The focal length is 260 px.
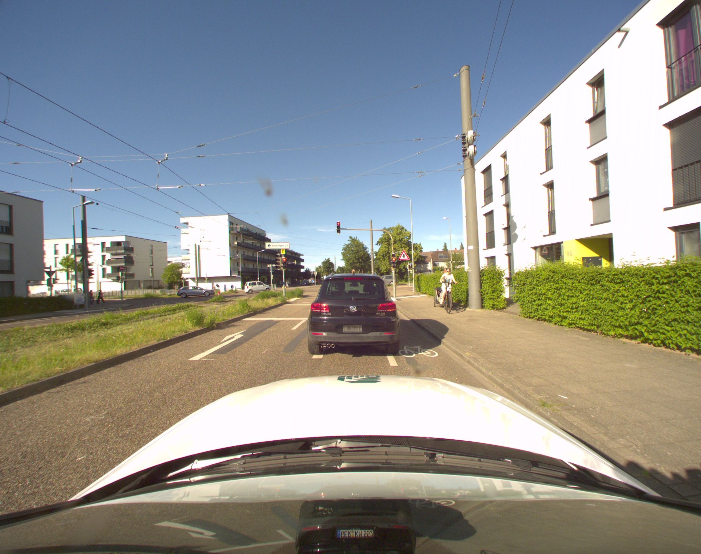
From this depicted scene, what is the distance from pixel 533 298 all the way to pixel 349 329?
617 cm

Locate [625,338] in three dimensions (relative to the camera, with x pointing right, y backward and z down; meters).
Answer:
(5.55, -5.39, 1.28)

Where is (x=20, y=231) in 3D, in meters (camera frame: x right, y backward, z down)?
(-26.33, -20.63, -3.39)

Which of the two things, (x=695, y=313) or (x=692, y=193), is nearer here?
(x=695, y=313)

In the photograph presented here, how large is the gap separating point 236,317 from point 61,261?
2485 inches

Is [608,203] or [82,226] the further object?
[82,226]

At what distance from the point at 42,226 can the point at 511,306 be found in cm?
3499

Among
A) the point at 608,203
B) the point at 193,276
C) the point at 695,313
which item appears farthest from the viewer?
the point at 193,276

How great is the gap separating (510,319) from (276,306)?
37.4 feet

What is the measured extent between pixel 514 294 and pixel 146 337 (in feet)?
34.7

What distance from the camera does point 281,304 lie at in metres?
15.7

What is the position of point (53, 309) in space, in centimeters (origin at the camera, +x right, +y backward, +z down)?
(-2254, -1959, 247)

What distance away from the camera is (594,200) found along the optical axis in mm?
9519

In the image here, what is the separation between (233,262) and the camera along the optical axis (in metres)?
58.9

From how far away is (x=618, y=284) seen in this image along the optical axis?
5296mm

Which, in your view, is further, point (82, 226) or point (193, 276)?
point (193, 276)

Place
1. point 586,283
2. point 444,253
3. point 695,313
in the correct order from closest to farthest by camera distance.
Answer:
1. point 695,313
2. point 586,283
3. point 444,253

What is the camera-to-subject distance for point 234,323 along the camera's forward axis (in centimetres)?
914

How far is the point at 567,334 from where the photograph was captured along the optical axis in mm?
5818

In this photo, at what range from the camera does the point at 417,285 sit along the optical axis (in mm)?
22229

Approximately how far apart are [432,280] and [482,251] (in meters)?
3.90

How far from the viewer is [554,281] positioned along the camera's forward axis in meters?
6.90

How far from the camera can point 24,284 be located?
20.7 m
